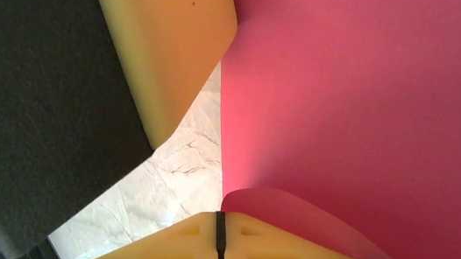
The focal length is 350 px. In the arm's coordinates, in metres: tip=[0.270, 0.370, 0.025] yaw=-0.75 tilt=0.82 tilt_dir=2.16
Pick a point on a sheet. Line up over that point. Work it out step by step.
Sheet: at (360, 65)
Where the gripper would land: (242, 217)
Gap right in the image ≈ 0.029 m
Gap up in the image ≈ 0.047 m
Image right, in the arm's axes = (cos(yaw), sin(yaw)) = (cos(-0.75), sin(-0.75)) = (0.732, -0.682)
Image up, in the arm's axes = (-sin(yaw), cos(yaw)) = (0.682, 0.732)
Move = gap right · image right + gap up · image up = 0.029 · (0.732, -0.682) + 0.047 · (0.682, 0.732) = (0.053, 0.015) m
Goal = tip + move = (0.270, 0.370) + (0.053, 0.015) = (0.323, 0.385) m
Length of the move = √(0.053² + 0.015²) = 0.055 m
Lined up already (within 0.02 m)? 0.055 ≥ 0.02, so no
